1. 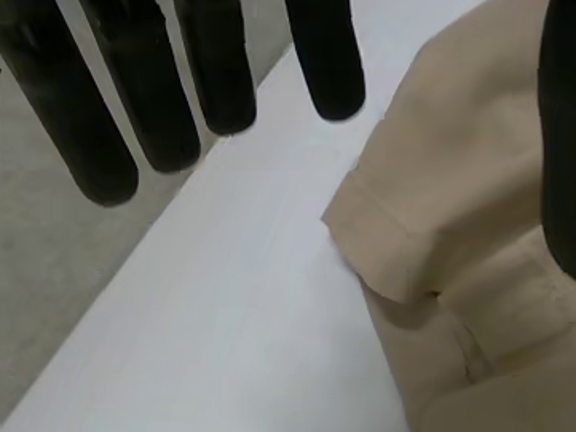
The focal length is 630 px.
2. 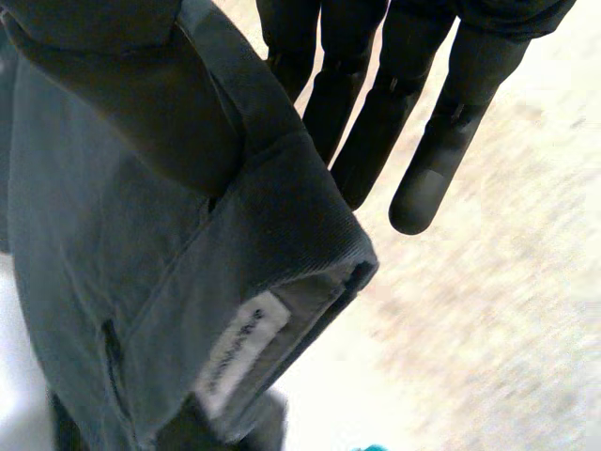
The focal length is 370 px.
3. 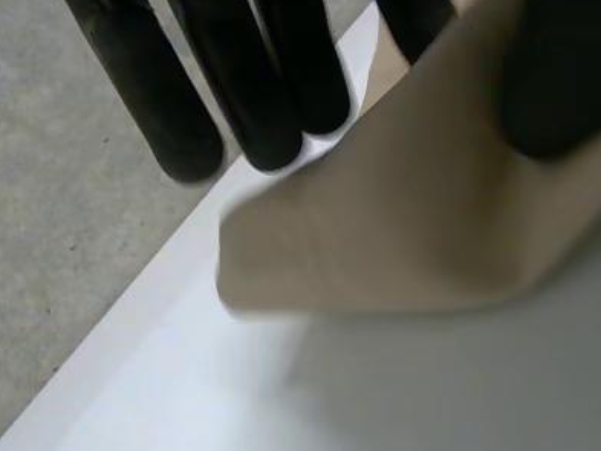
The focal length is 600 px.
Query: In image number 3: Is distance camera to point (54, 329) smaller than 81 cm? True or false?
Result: true
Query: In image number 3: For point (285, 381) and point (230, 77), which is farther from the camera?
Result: Point (285, 381) sits farther back.
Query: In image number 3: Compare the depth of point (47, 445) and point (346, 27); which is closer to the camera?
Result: That would be point (47, 445).
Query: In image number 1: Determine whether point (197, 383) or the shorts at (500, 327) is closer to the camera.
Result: The nearer one is the shorts at (500, 327).
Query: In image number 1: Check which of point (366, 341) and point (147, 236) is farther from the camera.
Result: I'd go with point (147, 236).
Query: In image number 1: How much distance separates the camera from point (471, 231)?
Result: Close to 29.6 cm.
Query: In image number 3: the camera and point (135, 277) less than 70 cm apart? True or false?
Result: true
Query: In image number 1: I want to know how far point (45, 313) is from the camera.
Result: I'd estimate 63.6 cm.
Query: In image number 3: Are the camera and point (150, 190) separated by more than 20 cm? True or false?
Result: true
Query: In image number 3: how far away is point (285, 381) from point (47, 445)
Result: Close to 20.4 cm.
